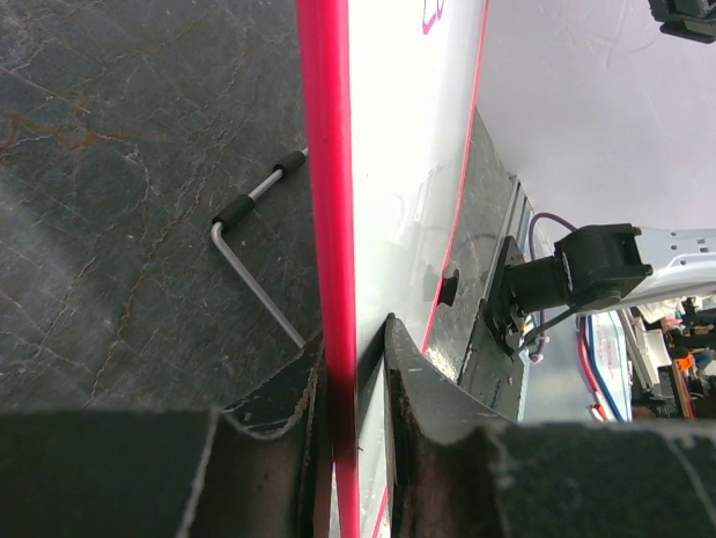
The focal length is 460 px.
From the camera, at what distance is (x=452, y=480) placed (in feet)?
0.138

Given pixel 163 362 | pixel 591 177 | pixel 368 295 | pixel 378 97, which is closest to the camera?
pixel 378 97

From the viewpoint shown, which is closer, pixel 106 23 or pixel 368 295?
pixel 368 295

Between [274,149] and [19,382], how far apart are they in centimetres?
18.9

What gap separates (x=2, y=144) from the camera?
0.552 ft

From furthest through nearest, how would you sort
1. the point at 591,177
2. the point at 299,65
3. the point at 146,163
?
the point at 591,177
the point at 299,65
the point at 146,163

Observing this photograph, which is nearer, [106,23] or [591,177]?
[106,23]

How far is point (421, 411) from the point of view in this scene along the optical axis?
0.076m

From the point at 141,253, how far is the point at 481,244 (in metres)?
0.437

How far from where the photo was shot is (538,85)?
0.705 metres

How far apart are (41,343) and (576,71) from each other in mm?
755

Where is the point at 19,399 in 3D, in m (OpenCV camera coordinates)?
(-0.113, 0.043, 0.151)

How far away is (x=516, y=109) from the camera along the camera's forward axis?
73.4cm

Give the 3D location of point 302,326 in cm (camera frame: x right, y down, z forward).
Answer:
(-3.3, 3.4, 26.7)

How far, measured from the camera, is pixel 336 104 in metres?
0.068

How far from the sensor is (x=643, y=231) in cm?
47.2

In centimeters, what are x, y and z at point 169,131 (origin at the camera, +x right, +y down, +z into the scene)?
(-9.5, -6.9, 22.9)

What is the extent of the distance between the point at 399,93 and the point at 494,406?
0.407 metres

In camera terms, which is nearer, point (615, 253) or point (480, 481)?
point (480, 481)

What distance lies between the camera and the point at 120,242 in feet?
0.634

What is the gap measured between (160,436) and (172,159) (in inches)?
8.61

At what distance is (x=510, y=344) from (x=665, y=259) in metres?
0.182

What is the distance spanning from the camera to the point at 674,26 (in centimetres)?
25.1
